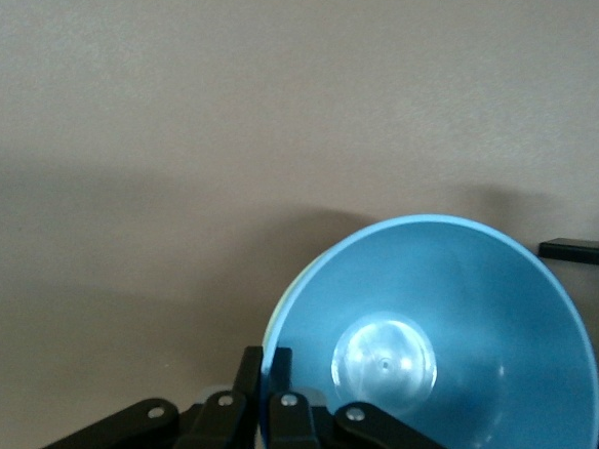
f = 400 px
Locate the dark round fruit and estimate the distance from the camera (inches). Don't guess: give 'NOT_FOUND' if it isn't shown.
NOT_FOUND

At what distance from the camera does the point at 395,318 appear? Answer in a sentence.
The camera is separated from the point at 395,318 by 7.7 inches.

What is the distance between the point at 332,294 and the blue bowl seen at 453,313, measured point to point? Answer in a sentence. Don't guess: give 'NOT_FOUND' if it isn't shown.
Taking depth into account, the point at 332,294 and the blue bowl seen at 453,313 are 2.3 inches apart.

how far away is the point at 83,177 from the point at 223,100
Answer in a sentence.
The point at 223,100 and the point at 83,177 sit about 3.3 inches from each other.

